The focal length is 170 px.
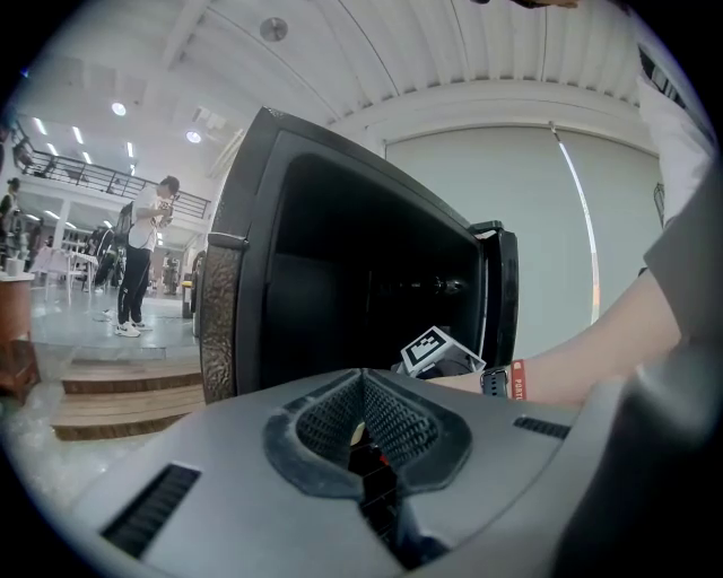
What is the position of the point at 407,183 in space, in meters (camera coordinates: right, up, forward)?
(0.051, 0.117, 0.172)

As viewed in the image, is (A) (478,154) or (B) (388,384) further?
(A) (478,154)

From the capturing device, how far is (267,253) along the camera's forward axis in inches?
4.00

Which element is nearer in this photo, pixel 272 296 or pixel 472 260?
pixel 472 260

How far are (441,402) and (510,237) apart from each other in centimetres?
35.3

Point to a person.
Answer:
[140, 253]

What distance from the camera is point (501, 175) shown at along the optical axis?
1.12m

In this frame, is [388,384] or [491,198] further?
[491,198]

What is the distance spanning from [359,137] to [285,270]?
220.7 centimetres

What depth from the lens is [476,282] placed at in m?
0.29

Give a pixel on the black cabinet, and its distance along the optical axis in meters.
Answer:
[226,304], 0.086 meters

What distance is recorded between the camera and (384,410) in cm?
8.2

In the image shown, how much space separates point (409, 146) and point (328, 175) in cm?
219.1

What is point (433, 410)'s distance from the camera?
2.39 inches

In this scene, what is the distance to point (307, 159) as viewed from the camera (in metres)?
0.12

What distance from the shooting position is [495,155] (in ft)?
3.76

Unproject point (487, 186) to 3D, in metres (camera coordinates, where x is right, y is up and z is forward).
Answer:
(1.107, 0.892, 1.182)

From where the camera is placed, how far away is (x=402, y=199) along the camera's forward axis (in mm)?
172

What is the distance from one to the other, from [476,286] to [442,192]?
4.922 ft
